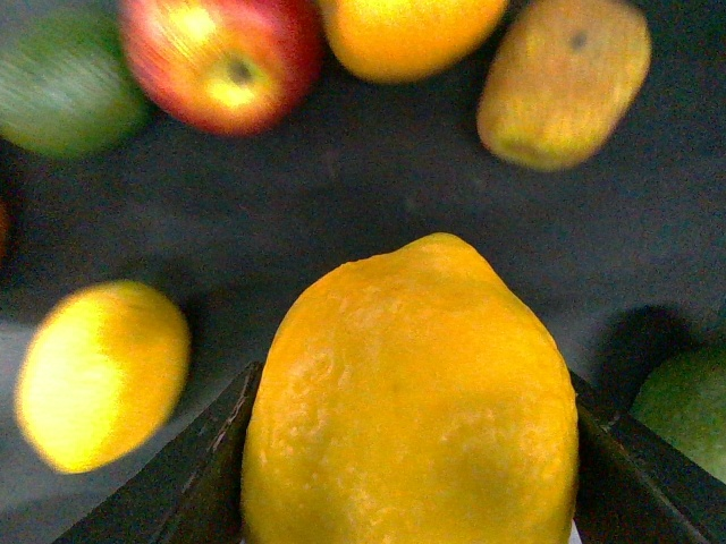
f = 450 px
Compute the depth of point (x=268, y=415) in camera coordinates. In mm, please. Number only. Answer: 75
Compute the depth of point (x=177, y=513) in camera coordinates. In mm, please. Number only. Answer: 60
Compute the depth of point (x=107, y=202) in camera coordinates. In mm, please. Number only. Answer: 227
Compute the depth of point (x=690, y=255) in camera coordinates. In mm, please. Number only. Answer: 189
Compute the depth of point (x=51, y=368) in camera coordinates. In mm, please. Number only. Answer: 166
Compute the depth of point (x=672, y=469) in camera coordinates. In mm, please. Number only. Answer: 67
